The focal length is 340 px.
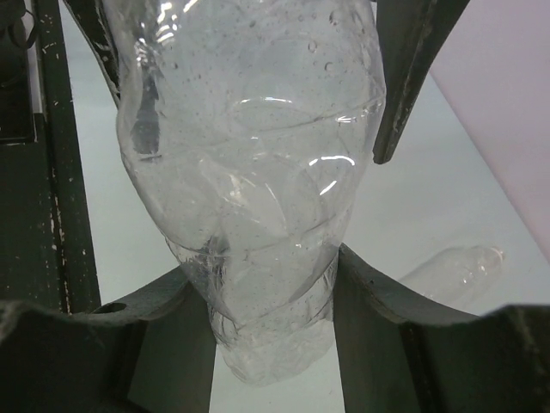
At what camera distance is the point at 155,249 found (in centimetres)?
37.7

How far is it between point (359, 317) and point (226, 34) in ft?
0.238

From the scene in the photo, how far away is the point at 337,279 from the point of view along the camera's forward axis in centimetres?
12.0

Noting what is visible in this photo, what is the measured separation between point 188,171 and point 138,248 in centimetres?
34.1

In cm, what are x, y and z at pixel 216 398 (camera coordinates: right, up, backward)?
(-6.2, -18.9, -33.1)

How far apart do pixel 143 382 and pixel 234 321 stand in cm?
3.3

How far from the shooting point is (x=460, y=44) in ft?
2.217

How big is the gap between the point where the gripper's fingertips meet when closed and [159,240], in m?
0.272

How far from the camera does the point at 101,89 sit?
44.8 centimetres

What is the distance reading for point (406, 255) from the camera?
1.612 feet

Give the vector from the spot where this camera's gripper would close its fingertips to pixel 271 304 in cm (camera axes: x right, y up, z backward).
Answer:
(-0.1, -1.0, 5.6)

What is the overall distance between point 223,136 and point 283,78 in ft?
0.054

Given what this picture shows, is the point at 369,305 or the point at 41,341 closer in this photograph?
the point at 41,341

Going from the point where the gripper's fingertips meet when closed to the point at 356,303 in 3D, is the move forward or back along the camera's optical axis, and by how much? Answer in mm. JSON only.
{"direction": "back", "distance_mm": 58}

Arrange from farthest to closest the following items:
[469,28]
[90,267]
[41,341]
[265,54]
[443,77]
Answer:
[443,77], [469,28], [90,267], [265,54], [41,341]

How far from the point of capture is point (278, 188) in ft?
0.236

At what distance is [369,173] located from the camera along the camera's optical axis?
54.1 cm

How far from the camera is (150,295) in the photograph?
8.6 cm

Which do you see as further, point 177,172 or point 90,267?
point 90,267

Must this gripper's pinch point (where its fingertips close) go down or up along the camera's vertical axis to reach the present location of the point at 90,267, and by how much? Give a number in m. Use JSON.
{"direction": "down", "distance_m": 0.044}

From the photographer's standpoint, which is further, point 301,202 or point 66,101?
point 66,101

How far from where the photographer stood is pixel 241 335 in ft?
0.335

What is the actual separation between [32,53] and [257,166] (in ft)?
1.726

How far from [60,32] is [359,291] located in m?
0.569

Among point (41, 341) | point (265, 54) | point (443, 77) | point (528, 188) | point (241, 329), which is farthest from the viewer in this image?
point (443, 77)

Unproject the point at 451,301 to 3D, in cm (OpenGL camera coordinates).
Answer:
(24.7, -13.3, -47.7)

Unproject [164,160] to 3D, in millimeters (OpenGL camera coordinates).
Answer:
(-22, 9, -65)
